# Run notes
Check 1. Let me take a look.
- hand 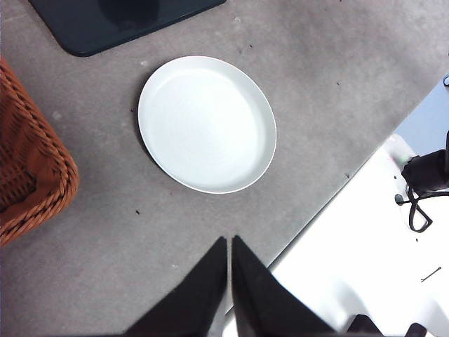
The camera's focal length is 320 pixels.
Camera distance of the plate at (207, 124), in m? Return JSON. {"estimate_m": 0.421}
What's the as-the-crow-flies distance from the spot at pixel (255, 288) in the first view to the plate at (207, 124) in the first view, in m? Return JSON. {"estimate_m": 0.351}
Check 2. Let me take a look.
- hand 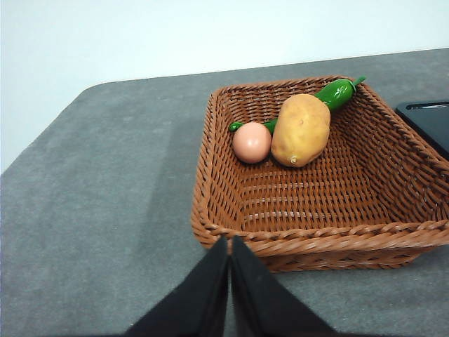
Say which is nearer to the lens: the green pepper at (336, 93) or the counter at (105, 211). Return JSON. {"estimate": "counter"}
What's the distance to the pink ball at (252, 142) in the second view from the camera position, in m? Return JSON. {"estimate_m": 0.337}
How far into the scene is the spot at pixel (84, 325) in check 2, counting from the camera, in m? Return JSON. {"estimate_m": 0.228}
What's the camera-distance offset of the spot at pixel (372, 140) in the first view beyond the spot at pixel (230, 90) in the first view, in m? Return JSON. {"estimate_m": 0.095}
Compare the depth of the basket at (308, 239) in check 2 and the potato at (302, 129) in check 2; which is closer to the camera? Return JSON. {"estimate": "basket"}
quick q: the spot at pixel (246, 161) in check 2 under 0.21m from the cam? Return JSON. {"estimate": false}
